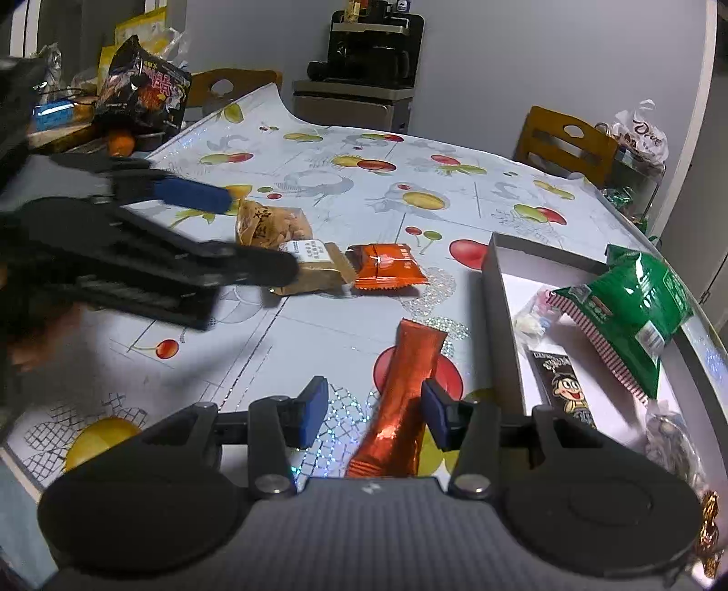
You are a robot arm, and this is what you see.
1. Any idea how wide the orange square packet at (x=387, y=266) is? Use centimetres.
Roughly 4.8 centimetres.
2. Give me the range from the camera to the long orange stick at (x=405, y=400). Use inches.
The long orange stick at (x=405, y=400) sits about 6.8 inches away.
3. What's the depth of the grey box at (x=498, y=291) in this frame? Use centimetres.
I'd estimate 22.3 centimetres.
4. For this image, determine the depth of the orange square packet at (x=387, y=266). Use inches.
I'd say 10.0 inches.
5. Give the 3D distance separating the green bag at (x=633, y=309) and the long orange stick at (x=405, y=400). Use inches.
They're about 6.6 inches apart.
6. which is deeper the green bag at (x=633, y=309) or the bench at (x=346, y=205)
The bench is more distant.
